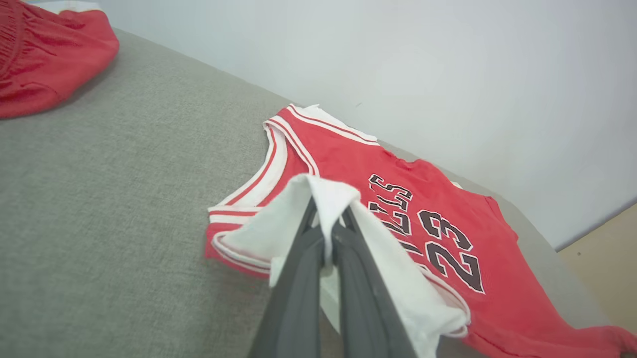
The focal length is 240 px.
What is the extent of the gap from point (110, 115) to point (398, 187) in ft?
1.031

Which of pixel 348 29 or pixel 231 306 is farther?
pixel 348 29

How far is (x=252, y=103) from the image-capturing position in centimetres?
32.8

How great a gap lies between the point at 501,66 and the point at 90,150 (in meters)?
0.783

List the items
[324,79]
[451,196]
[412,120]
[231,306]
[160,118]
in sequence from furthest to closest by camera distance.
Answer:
[412,120], [324,79], [451,196], [160,118], [231,306]

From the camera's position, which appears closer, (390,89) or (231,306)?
(231,306)

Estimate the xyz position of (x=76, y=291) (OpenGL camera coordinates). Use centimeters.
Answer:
(-12.2, -6.2, -11.7)

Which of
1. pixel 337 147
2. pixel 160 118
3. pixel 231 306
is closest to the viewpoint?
pixel 231 306

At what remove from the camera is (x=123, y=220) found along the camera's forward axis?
14.8 cm

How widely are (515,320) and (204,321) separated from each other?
0.292m

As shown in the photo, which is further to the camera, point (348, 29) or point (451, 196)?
point (348, 29)

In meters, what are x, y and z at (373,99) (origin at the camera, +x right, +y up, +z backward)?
(0.145, 0.181, -0.611)

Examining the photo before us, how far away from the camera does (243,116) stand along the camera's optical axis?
0.289 metres

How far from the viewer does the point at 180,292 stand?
136mm

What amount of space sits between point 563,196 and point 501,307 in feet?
3.281

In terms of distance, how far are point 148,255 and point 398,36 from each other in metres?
0.590

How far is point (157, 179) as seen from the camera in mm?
176

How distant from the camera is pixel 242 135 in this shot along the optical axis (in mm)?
256

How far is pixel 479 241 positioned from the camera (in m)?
0.308

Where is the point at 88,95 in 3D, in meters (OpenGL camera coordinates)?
(-0.201, 0.067, -0.205)

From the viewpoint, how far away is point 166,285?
0.444 feet

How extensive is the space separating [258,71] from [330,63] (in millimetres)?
167

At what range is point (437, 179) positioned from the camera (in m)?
0.371
